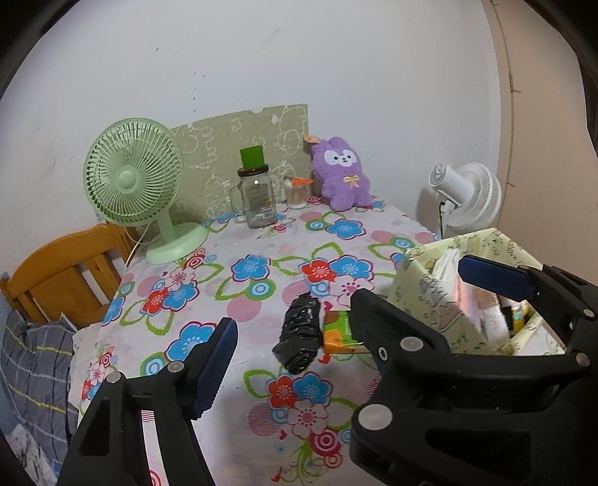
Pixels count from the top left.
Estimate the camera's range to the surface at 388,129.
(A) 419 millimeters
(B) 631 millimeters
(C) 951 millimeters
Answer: (B)
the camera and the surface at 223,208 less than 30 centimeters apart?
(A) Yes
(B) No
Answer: (B)
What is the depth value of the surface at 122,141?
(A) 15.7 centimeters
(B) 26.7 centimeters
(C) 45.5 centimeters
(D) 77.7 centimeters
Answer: (B)
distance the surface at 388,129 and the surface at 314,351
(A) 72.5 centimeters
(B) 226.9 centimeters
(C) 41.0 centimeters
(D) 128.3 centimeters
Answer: (A)
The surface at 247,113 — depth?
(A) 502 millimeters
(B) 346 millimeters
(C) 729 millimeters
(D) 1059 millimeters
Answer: (A)
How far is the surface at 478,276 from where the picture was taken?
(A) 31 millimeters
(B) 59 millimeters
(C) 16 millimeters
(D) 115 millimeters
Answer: (D)
